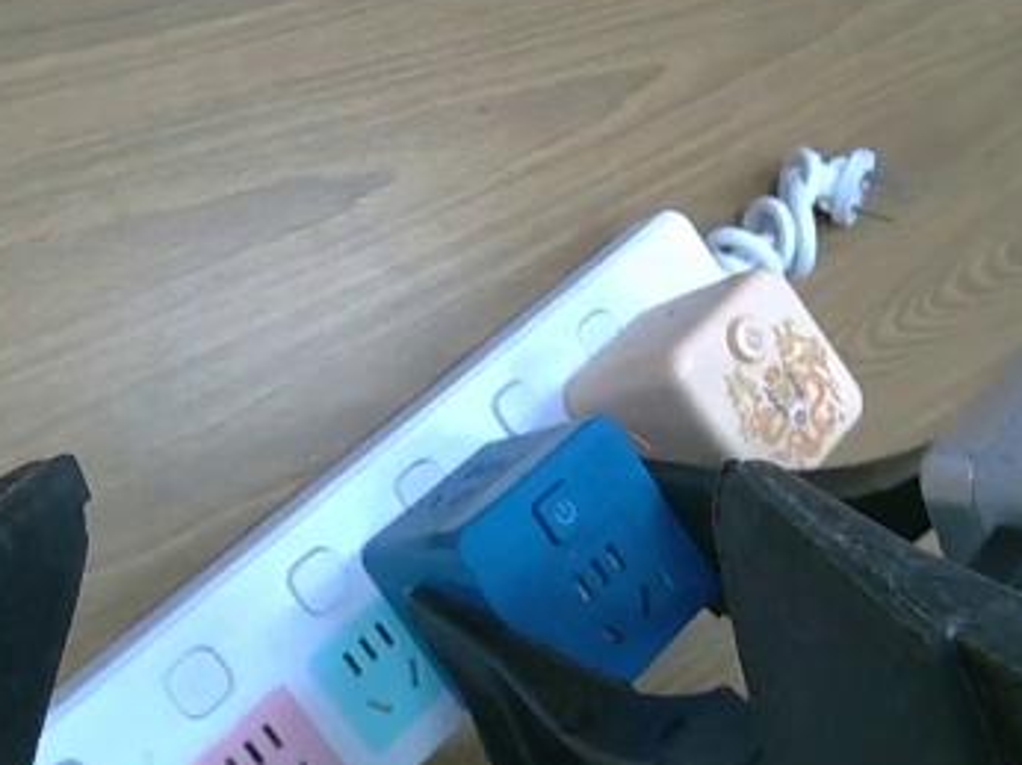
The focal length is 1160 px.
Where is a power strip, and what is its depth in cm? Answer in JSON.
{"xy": [231, 742], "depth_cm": 30.2}
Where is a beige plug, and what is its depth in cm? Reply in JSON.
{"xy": [722, 373], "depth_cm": 32.6}
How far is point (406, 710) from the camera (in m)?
0.325
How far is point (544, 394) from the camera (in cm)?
36.4
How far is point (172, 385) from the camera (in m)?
0.339
